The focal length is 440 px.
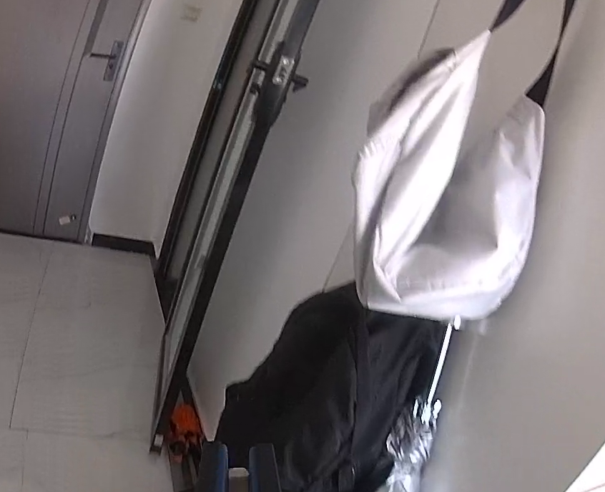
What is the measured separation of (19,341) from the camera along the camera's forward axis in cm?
124.0

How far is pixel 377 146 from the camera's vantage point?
1.283 ft

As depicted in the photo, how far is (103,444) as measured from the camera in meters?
0.991

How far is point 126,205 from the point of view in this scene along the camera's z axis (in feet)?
7.361

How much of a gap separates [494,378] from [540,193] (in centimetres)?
20.9

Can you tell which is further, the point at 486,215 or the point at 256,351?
the point at 256,351

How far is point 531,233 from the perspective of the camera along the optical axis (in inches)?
16.04

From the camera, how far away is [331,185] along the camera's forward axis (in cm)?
82.9

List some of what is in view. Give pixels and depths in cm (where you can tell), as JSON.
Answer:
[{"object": "black backpack", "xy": [337, 407], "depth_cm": 42.8}, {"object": "white bag", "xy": [444, 206]}]

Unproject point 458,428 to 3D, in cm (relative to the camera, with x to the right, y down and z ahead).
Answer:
(18.6, 19.7, 45.4)

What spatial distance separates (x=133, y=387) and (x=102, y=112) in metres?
1.445

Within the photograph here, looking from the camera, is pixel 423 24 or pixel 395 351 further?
pixel 423 24

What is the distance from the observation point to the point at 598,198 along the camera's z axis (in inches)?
14.70

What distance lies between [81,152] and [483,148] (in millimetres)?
2094

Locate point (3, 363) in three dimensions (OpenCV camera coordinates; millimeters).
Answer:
(-925, 324, 1103)

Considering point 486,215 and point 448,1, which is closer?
point 486,215

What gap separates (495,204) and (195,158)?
179.6cm

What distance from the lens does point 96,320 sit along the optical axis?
1.555m
